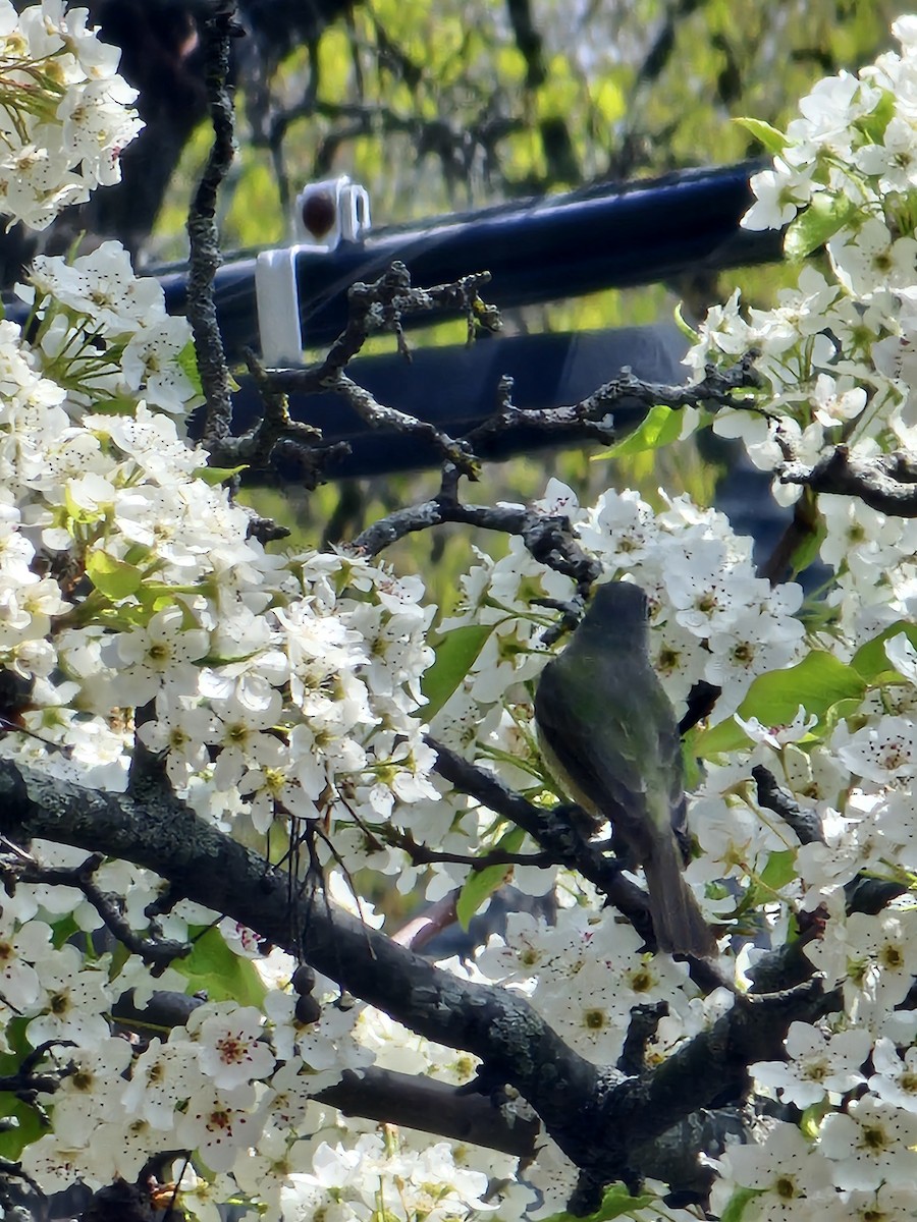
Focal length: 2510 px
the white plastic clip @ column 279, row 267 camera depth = 110.4 centimetres.
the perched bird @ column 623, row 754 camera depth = 97.8 centimetres.
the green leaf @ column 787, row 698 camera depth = 83.1 centimetres.
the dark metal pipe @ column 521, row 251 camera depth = 120.3 centimetres.
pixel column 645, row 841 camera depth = 94.5 centimetres.
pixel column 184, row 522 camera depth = 76.6 centimetres.
